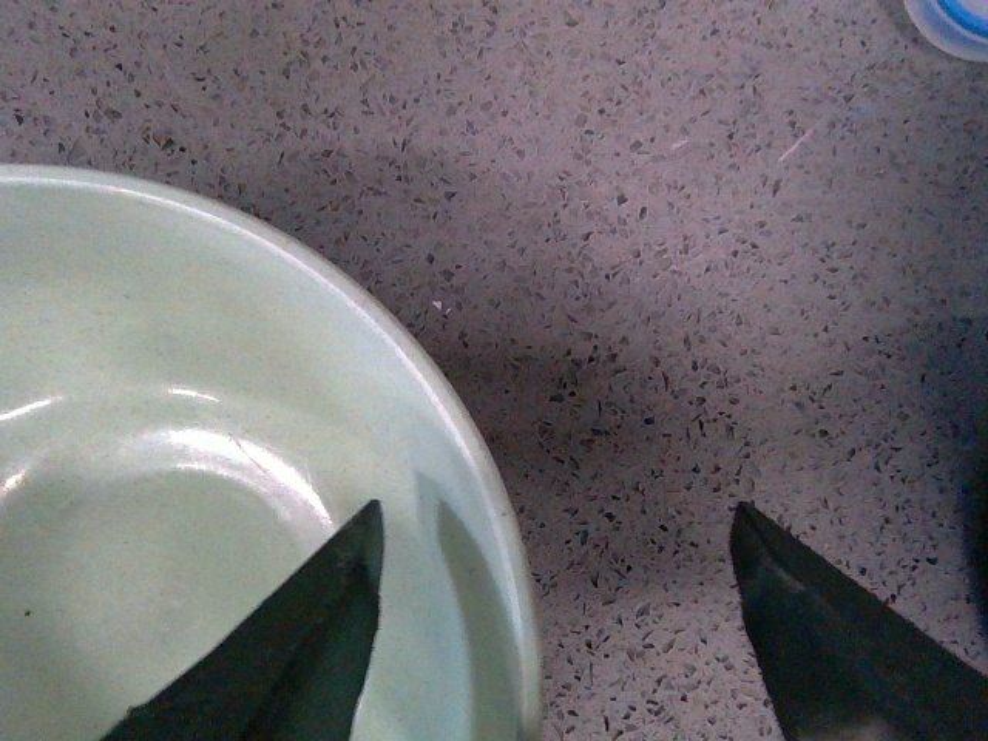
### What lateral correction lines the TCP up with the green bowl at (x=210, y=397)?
Left: 6.4 centimeters

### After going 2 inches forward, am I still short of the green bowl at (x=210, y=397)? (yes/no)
No

